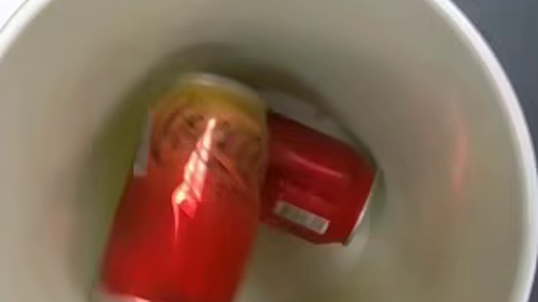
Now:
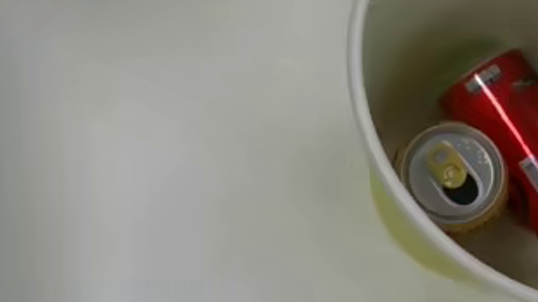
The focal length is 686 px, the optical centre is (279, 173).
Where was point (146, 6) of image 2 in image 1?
out of view
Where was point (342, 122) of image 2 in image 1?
hidden
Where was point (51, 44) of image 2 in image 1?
out of view
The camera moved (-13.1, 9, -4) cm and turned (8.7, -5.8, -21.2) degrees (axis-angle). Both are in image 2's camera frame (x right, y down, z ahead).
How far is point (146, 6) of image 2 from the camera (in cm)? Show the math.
Same point in image 1: out of view, so can't triangulate
Depth by eye ≈ 54.1 cm
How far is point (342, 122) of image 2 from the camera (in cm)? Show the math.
Same point in image 1: hidden, so can't triangulate
Depth by eye ≈ 50.8 cm
